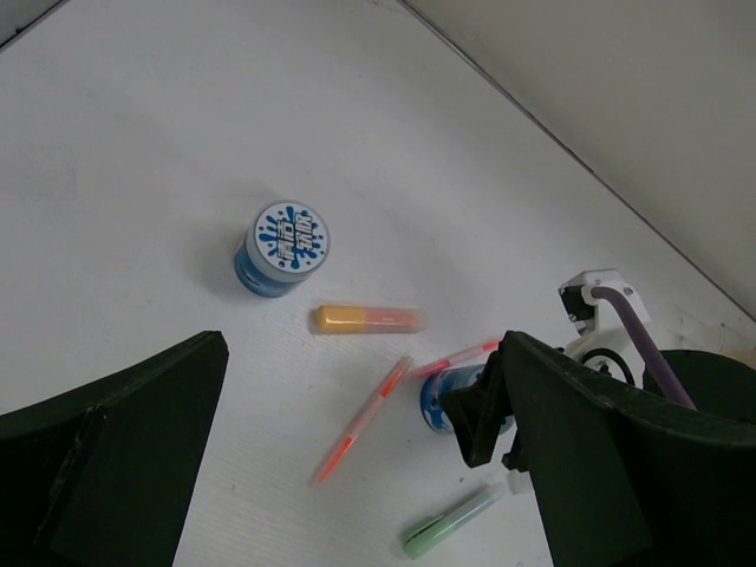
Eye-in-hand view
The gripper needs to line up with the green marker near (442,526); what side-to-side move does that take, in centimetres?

6.2 to the right

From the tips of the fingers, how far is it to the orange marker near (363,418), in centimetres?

29.0

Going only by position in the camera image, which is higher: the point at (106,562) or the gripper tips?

the gripper tips

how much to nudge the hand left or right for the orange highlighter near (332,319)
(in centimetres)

3.7 to the left

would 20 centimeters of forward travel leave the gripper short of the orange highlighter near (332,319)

no

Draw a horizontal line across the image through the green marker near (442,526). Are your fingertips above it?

yes

